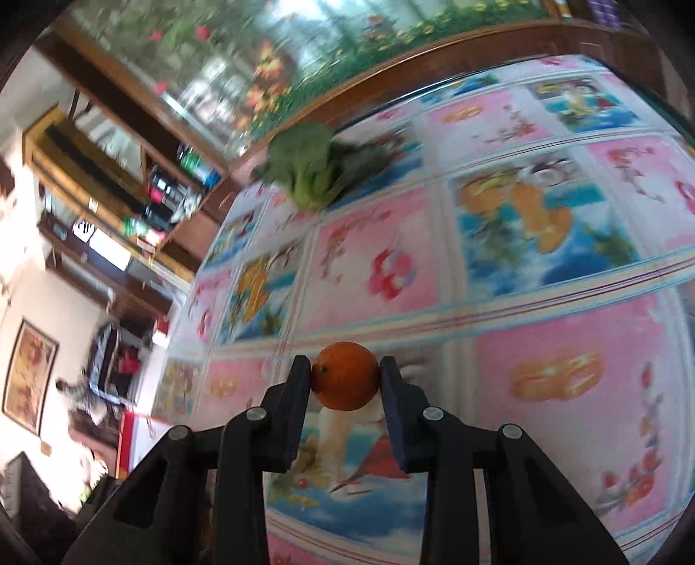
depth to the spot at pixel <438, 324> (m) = 0.159
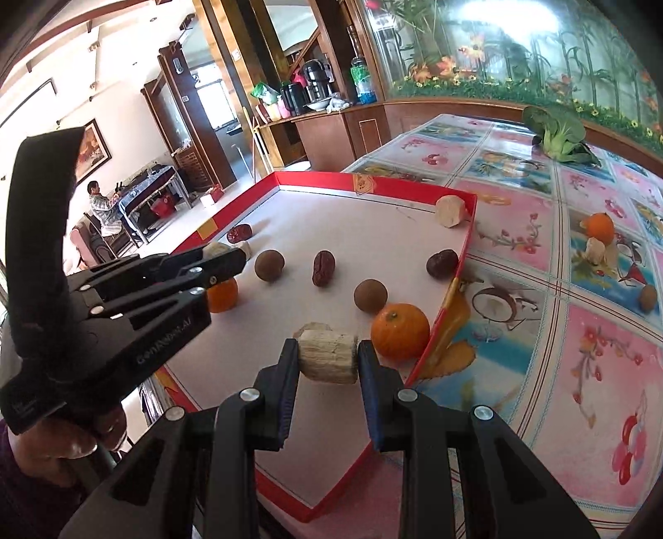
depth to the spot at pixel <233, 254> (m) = 0.159
